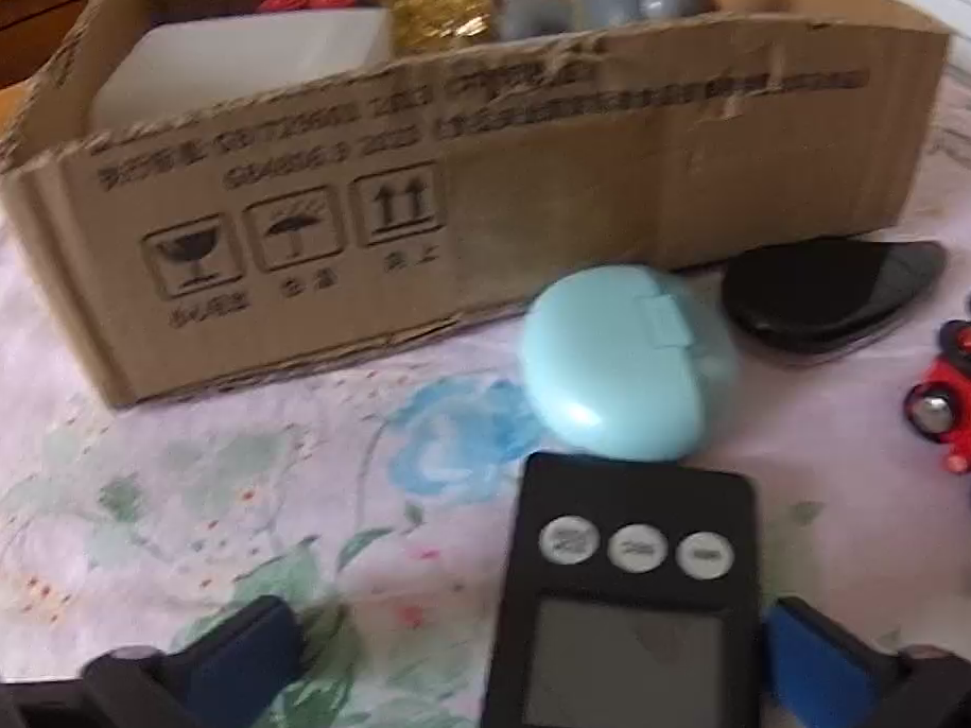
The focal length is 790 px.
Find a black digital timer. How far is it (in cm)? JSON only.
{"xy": [626, 634], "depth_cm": 14.4}
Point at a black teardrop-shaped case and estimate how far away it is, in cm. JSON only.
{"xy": [815, 298], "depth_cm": 20.5}
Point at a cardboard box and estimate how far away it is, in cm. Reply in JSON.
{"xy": [326, 222], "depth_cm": 16.7}
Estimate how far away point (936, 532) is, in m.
0.168
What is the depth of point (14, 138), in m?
0.140
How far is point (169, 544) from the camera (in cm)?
16.3
